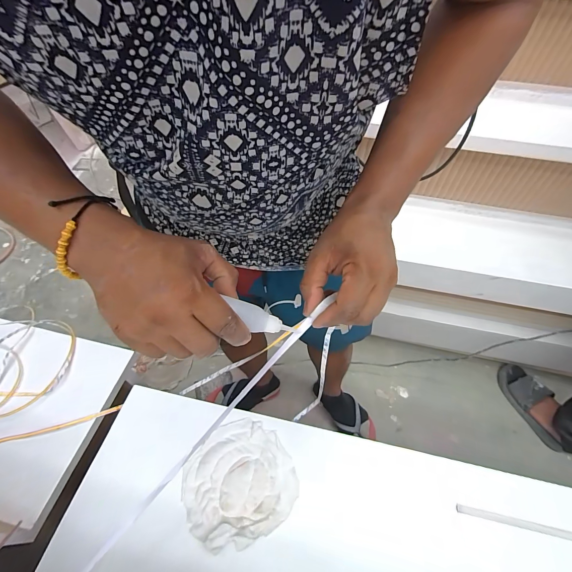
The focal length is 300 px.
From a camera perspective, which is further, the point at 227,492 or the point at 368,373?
the point at 368,373

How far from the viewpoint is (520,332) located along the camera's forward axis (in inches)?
37.85

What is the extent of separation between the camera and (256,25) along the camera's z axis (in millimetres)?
149

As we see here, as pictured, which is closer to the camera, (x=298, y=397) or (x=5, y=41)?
(x=5, y=41)

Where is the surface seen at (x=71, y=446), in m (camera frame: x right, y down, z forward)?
(-0.397, 0.298, 0.549)

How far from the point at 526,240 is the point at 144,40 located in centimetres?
104.1

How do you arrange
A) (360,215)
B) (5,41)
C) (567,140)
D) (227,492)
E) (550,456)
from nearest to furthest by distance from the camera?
(5,41) → (360,215) → (227,492) → (567,140) → (550,456)

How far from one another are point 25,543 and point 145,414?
0.239 metres

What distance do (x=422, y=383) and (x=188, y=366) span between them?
890mm

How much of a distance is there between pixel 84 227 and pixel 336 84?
21.3 cm

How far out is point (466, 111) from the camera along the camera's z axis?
28.8 cm

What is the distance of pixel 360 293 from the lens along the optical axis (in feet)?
0.860

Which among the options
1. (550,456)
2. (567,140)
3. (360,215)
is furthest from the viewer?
(550,456)

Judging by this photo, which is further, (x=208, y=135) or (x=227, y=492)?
(x=227, y=492)

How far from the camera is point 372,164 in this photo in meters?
0.303

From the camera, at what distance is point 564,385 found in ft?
3.306

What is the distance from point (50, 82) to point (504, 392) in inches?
55.61

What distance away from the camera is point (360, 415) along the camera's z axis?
99.8 centimetres

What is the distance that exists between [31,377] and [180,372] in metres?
0.512

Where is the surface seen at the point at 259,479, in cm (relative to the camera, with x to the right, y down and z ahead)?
(-4.6, 33.8, 52.0)

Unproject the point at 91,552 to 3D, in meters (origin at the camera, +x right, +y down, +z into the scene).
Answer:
(-0.325, 0.447, 0.498)

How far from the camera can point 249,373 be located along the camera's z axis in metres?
0.970

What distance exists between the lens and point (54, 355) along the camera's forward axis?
0.651 meters
